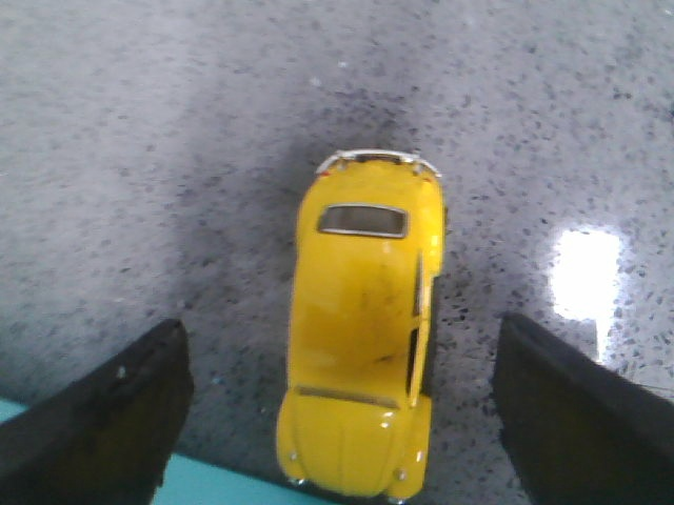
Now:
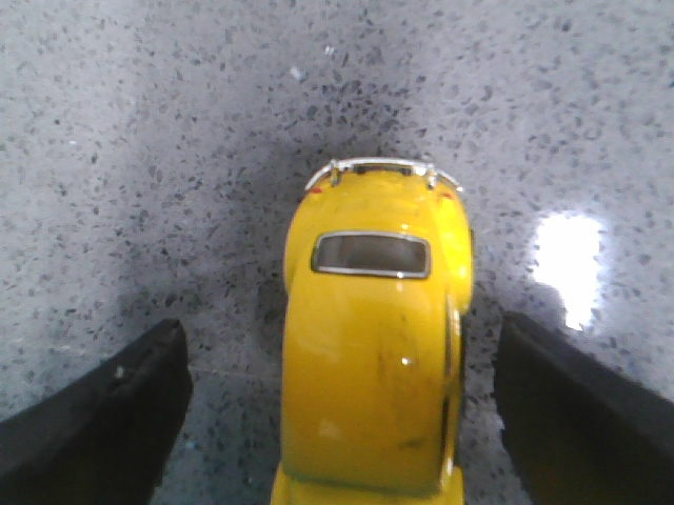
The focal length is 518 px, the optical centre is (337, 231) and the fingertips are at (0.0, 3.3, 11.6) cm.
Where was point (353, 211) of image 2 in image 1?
[352, 189]
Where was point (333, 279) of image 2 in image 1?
[332, 237]
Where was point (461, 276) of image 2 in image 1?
[433, 242]
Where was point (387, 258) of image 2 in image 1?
[375, 223]
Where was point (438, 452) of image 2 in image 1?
[407, 368]
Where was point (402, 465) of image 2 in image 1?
[378, 377]
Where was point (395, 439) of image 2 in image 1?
[373, 356]
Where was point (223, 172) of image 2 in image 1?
[253, 160]
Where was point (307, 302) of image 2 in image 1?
[312, 255]
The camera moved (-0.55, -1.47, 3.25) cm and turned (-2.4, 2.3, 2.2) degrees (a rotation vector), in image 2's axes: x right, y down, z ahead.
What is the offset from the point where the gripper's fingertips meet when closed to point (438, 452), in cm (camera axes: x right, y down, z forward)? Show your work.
In image 1: (407, 368)
Lens distortion: small
Corrected for the turn = (407, 368) rotated by (2.4, -2.3, -2.2) degrees = (390, 342)
Shift in y = 342 - 452 = -110 px
Pixels from centre = 342 - 231 = 111 px
Depth = (focal length * move down - pixels from centre * move ahead) / shift = (518 * (-1.47) - 111 * 3.25) / (-110) = (-761.46 - 360.75) / (-110) = -1122.21 / (-110) = 10.2 cm
Right of the camera = (x - centre x) * depth / focal length = (438 - 337) * 10.2 / 518 = 2.0 cm
Down from the camera = (y - centre y) * depth / focal length = (452 - 231) * 10.2 / 518 = 4.4 cm
From the fingertips = (right, down, depth) - fingertips = (2.0, 4.4, 10.2) - (0.0, 3.3, 11.6) = (2.0, 1.1, -1.4) cm
Between the fingers? yes
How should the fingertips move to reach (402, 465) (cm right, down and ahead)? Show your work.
In image 1: (378, 377)
Lens distortion: small
Corrected for the turn = (378, 377) rotated by (2.4, -2.3, -2.2) degrees = (362, 352)
Shift in y = 352 - 465 = -113 px
Pixels from centre = 352 - 231 = 121 px
Depth = (focal length * move down - pixels from centre * move ahead) / shift = (518 * (-1.47) - 121 * 3.25) / (-113) = (-761.46 - 393.25) / (-113) = -1154.71 / (-113) = 10.2 cm
Right of the camera = (x - centre x) * depth / focal length = (402 - 337) * 10.2 / 518 = 1.3 cm
Down from the camera = (y - centre y) * depth / focal length = (465 - 231) * 10.2 / 518 = 4.6 cm
From the fingertips = (right, down, depth) - fingertips = (1.3, 4.6, 10.2) - (0.0, 3.3, 11.6) = (1.3, 1.3, -1.4) cm
Between the fingers? yes
